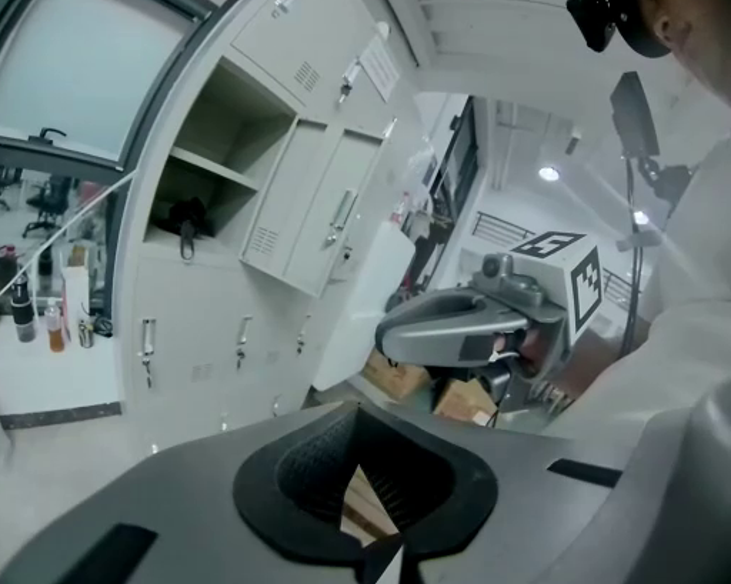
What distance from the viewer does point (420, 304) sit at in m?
0.184

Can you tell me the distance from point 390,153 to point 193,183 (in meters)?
0.801

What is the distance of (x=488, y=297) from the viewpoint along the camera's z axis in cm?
17.5

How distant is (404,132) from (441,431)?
111.4 cm

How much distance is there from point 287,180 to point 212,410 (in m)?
0.825

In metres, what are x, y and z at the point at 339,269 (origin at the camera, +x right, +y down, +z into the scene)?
(-0.113, -0.099, 0.913)

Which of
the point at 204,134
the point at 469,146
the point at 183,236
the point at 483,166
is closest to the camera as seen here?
the point at 183,236

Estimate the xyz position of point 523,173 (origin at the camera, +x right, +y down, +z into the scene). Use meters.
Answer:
(4.082, -3.040, 4.518)

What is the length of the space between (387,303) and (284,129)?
1.163 m

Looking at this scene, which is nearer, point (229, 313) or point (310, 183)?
point (310, 183)

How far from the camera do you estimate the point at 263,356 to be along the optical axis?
2.475 ft

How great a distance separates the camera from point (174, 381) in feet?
1.531

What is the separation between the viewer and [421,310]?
183mm

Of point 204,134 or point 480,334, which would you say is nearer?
point 480,334

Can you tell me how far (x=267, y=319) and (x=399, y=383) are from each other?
1422mm

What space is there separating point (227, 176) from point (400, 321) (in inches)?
22.32

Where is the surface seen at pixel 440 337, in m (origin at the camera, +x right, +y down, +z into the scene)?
(0.049, 0.030, 0.136)

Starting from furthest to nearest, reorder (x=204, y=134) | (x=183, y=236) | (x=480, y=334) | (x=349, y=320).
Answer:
1. (x=349, y=320)
2. (x=204, y=134)
3. (x=183, y=236)
4. (x=480, y=334)

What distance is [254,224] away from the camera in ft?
1.709

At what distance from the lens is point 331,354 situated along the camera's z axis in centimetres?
115.0

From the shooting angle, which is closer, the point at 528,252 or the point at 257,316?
the point at 528,252

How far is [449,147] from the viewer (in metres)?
2.914

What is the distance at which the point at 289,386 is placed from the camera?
38.95 inches
